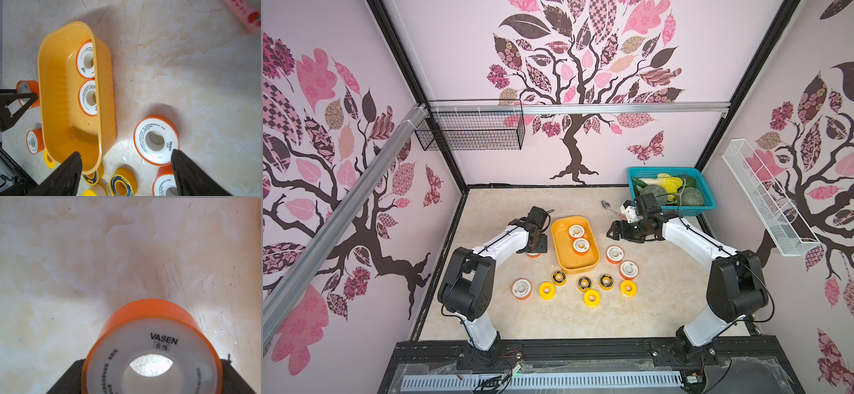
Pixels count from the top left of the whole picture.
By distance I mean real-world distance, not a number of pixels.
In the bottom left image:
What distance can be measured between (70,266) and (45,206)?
0.049 m

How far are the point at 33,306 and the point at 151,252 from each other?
109mm

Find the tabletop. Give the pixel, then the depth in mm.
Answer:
(32,231), 147 mm

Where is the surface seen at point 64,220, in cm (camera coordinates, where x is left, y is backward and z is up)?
(5.3, -14.1, 5.8)

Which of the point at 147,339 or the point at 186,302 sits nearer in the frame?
the point at 147,339

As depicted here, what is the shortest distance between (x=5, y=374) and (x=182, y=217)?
0.658ft

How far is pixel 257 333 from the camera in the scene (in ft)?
0.445

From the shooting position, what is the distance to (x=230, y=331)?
13.9cm

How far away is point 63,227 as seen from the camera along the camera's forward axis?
14.2cm

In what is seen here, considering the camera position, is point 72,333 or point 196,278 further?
point 72,333

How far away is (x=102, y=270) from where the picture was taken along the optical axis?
0.474 feet

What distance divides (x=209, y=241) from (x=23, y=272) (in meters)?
0.155

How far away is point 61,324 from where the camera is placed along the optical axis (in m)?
0.160

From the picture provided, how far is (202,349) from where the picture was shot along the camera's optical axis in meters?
0.079

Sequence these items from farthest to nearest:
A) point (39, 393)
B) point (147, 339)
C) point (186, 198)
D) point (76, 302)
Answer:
point (39, 393) → point (76, 302) → point (186, 198) → point (147, 339)

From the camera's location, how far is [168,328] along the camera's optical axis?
0.079 metres

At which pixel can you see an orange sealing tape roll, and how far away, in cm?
(148, 323), 8.0 cm

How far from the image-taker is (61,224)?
5.59 inches

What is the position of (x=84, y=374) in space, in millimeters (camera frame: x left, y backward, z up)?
(20, -88, -33)
